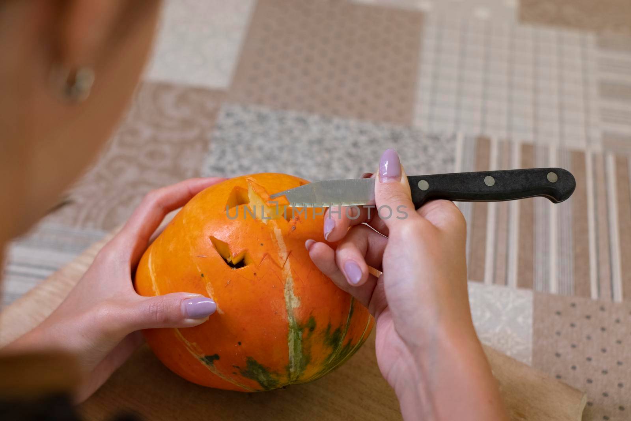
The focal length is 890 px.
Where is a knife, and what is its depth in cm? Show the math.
Position in the image: (444, 188)
Endpoints: (273, 195), (575, 183)
Size in the image = sqrt((575 - 273)**2 + (195 - 183)**2) = 302 px
Real size ~ 19.2 cm
Depth = focal length * real size / size in the image = 890 * 19.2 / 302 = 56.6 cm
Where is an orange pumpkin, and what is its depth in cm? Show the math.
Position in the image: (251, 291)
Endpoints: (190, 202), (311, 380)
Size in the image = sqrt((311 - 190)**2 + (380 - 202)**2) = 215 px
Real size ~ 13.7 cm
Depth = focal length * real size / size in the image = 890 * 13.7 / 215 = 56.7 cm
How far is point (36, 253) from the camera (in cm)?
83.0
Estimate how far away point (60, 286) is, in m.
0.70
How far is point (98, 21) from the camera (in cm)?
37.1
